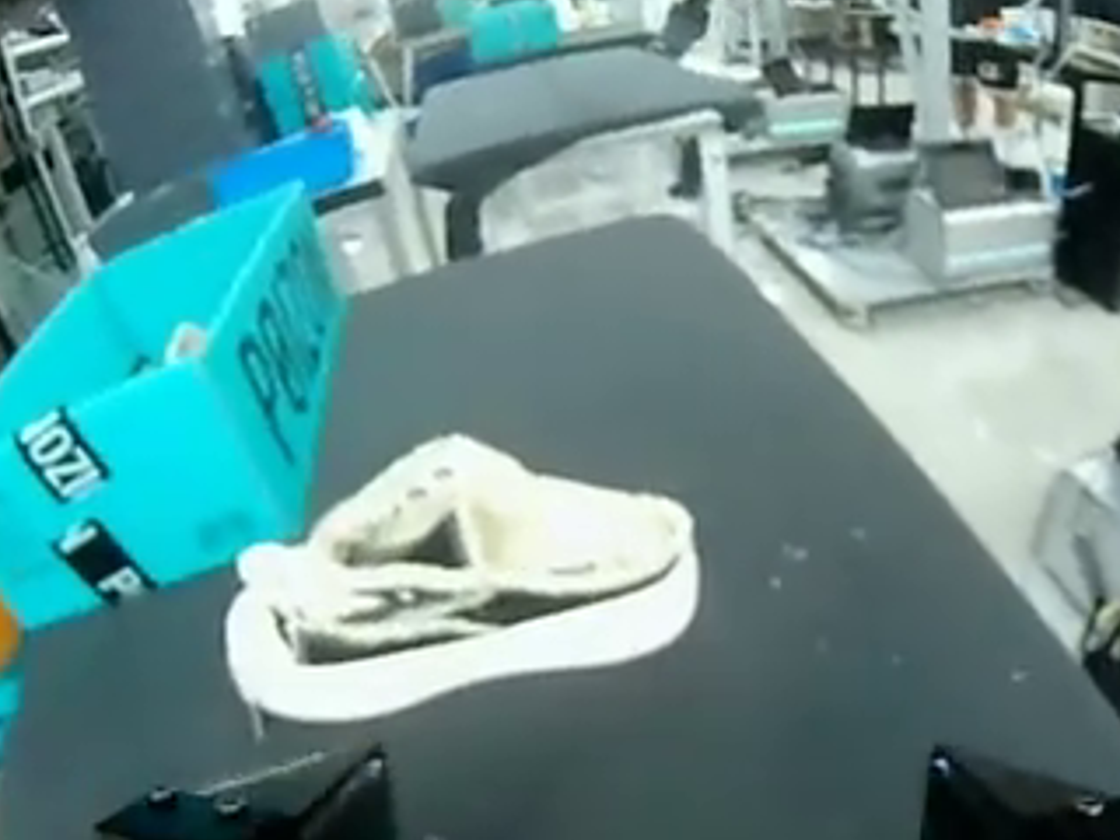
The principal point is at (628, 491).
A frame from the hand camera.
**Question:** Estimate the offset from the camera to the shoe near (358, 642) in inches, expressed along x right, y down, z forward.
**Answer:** (-5.7, 2.6, 13.2)

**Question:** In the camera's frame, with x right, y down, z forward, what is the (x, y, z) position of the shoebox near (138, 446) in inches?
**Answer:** (-13.0, -1.5, 15.3)

